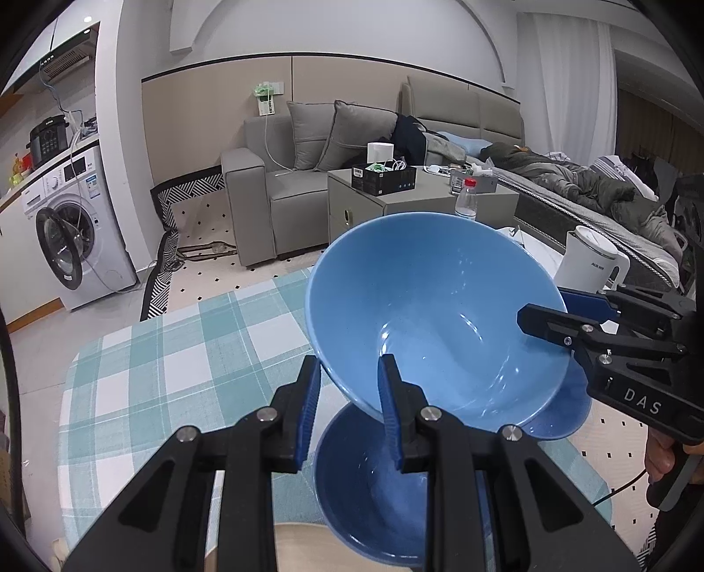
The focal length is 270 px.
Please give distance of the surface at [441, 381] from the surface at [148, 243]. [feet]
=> approximately 5.3 ft
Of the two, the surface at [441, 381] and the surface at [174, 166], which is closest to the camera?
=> the surface at [441, 381]
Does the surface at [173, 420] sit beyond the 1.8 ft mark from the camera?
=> no
